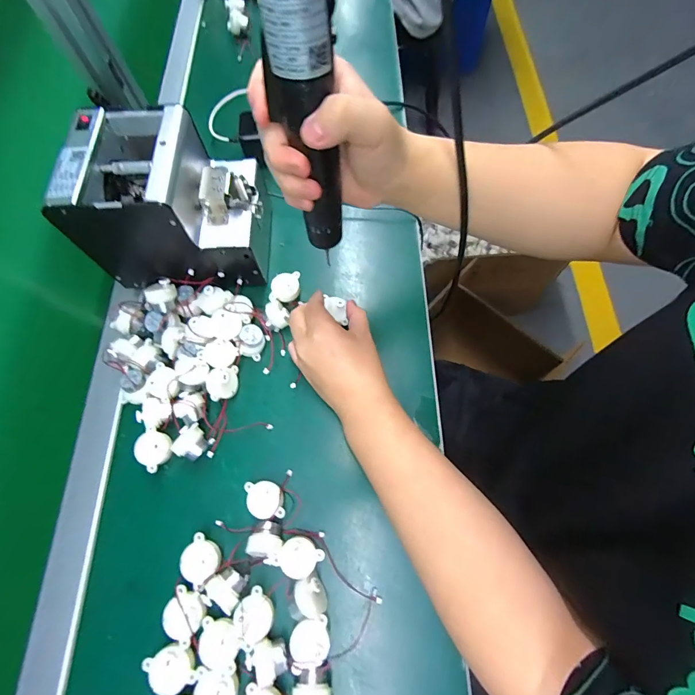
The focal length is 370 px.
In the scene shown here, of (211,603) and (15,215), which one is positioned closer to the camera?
(211,603)

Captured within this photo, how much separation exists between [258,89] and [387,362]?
34.0 cm

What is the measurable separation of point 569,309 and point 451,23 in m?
1.289

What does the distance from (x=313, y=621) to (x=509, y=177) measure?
16.15 inches

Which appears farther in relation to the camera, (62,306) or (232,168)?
(62,306)

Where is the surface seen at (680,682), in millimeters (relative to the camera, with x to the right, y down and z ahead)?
(181, 181, 200)

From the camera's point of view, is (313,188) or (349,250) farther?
(349,250)

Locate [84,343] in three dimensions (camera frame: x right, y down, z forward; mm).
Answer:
(-623, -10, 875)

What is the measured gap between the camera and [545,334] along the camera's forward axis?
110.3cm

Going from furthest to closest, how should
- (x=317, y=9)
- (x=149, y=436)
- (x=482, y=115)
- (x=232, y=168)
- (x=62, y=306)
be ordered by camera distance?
(x=482, y=115)
(x=62, y=306)
(x=232, y=168)
(x=149, y=436)
(x=317, y=9)

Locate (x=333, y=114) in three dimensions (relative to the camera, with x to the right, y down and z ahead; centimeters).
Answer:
(-0.8, -13.8, 21.9)

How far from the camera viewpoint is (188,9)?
0.737m

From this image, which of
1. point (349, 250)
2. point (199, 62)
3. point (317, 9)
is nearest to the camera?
point (317, 9)

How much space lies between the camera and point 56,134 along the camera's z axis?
76.5 centimetres

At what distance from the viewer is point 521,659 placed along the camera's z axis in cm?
25.3

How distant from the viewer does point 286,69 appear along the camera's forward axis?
8.10 inches

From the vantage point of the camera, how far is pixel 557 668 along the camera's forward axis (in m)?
0.244

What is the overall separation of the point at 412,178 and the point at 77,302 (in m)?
0.896

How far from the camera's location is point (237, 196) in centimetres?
40.5

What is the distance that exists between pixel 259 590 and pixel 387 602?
0.381ft

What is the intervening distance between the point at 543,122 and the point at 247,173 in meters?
1.958

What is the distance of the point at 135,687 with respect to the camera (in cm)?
31.2

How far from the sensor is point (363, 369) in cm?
35.2
